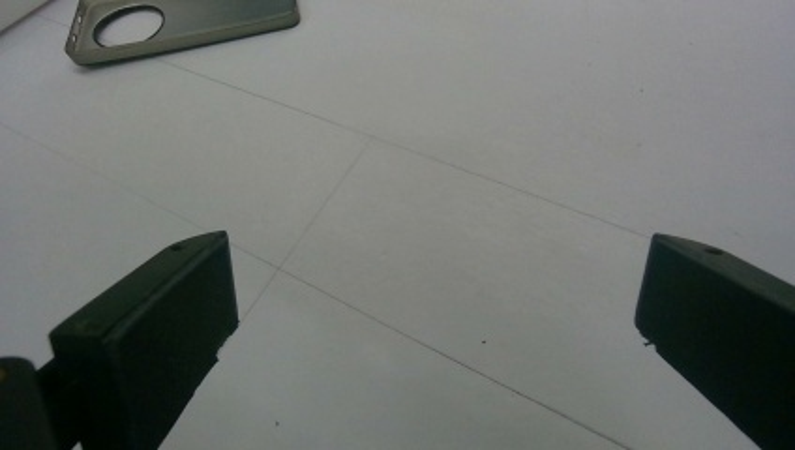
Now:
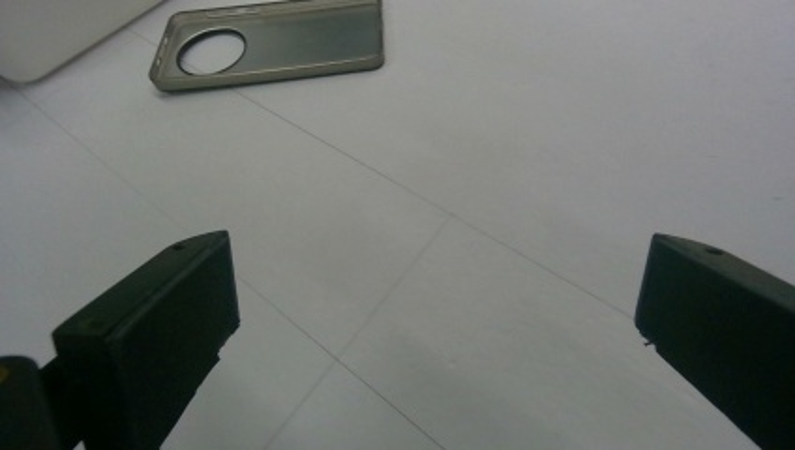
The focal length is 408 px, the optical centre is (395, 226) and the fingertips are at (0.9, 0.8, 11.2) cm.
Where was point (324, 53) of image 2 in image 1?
[241, 15]
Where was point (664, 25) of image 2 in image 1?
out of view
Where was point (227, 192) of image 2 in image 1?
[160, 147]
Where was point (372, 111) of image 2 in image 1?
[292, 62]
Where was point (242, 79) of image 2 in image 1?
[163, 47]
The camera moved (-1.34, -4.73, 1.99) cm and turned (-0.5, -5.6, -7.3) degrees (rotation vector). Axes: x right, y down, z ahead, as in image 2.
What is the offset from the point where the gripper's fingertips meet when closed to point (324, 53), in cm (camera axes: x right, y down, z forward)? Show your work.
Match in image 1: (241, 15)
Lens distortion: small
With the camera's turn undone = (241, 15) rotated by (0.5, 5.6, 7.3) degrees = (312, 1)
Parallax in y = 1 - 53 = -52 px
Pixels from centre = 1 - 226 = -225 px
Depth = (focal length * move down - pixels from centre * move ahead) / parallax = (408 * (-4.73) - (-225) * 1.99) / (-52) = (-1929.84 - (-447.75)) / (-52) = -1482.09 / (-52) = 28.5 cm
Right of the camera = (x - centre x) * depth / focal length = (324 - 395) * 28.5 / 408 = -5.0 cm
Down from the camera = (y - centre y) * depth / focal length = (53 - 226) * 28.5 / 408 = -12.1 cm
Offset = (right, down, depth) - fingertips = (-5.0, -12.1, 28.5) - (0.9, 0.8, 11.2) = (-5.9, -12.9, 17.3) cm
Between the fingers? no
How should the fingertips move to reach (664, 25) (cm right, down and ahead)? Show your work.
Match in image 1: out of view, so can't triangulate
Estimated depth ~ 26.7 cm
Right of the camera ~ 17.8 cm
Down from the camera ~ -13.3 cm
Offset = (right, down, depth) - fingertips = (17.8, -13.3, 26.7) - (0.9, 0.8, 11.2) = (16.9, -14.1, 15.5) cm
Between the fingers? no
